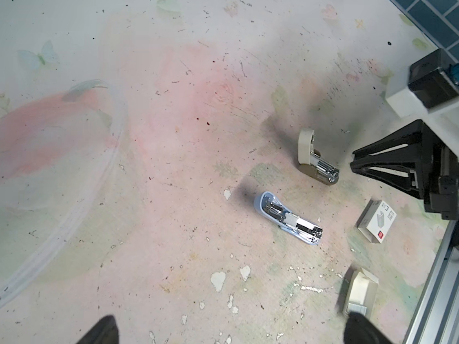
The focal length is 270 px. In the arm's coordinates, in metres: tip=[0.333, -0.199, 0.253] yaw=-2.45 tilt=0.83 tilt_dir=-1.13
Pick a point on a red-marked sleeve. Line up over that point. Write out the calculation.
Red-marked sleeve: at (378, 219)
Spot straight below the gripper: (172, 286)
Gap right in the picture ≈ 0.288 m
Gap up in the picture ≈ 0.076 m
Picture right, in the arm's axes = (cos(yaw), sin(yaw)) = (cos(-2.45), sin(-2.45)) = (-0.770, -0.638)
Picture up, in the arm's axes = (-sin(yaw), cos(yaw)) = (0.638, -0.770)
Move = gap right × picture right + gap up × picture up = 0.288 × (-0.770, -0.638) + 0.076 × (0.638, -0.770) = (-0.173, -0.242) m
Goal = tip + move = (0.333, -0.199) + (-0.173, -0.242) = (0.160, -0.441) m
Distance to move = √((-0.173)² + (-0.242)²) = 0.297 m
Already lined up (within 0.02 m)? 0.297 ≥ 0.02, so no
